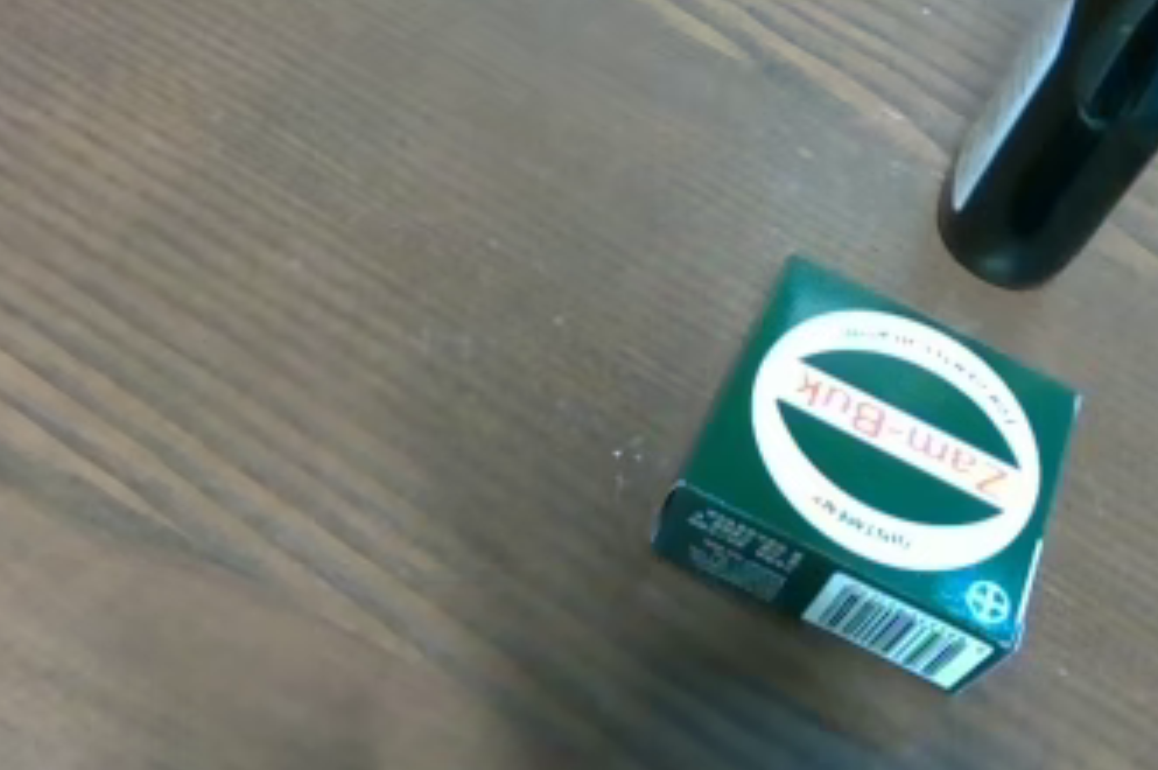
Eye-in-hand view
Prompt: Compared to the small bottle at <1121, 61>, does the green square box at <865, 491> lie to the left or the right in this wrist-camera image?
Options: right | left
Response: left

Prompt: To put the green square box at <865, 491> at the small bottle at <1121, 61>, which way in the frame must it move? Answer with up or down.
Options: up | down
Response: up

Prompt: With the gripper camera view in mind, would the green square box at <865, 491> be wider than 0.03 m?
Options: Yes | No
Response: Yes

